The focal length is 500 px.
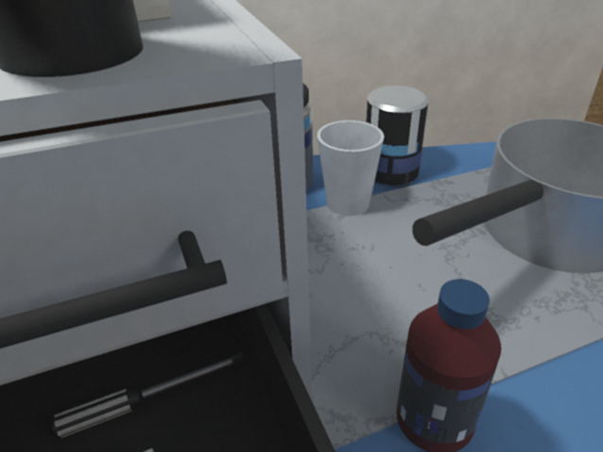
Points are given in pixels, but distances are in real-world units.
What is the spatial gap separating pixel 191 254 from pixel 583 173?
542 millimetres

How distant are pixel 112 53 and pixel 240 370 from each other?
265 mm

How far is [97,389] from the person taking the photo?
0.391 metres

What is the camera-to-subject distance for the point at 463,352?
295 mm

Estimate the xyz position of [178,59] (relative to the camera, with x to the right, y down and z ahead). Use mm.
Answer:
(-53, -72, 221)

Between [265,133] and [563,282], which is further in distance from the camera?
[563,282]

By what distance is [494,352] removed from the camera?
303 mm

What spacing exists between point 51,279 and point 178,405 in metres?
0.189

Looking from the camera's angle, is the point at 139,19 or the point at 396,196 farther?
the point at 396,196

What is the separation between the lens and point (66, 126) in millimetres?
457

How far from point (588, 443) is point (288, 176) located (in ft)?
1.004

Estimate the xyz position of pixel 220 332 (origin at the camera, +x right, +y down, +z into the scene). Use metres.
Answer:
(-0.068, 0.091, 0.430)

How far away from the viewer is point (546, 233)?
479 mm

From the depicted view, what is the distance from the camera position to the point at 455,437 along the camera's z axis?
0.339 metres

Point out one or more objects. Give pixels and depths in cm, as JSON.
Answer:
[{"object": "bottle", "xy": [448, 368], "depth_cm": 29.8}, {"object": "pot", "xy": [556, 212], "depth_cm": 46.1}, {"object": "screwdriver", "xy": [126, 400], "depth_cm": 36.6}, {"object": "cup", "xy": [349, 166], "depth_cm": 53.2}]

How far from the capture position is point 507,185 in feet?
1.629

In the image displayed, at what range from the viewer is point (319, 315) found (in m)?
0.462
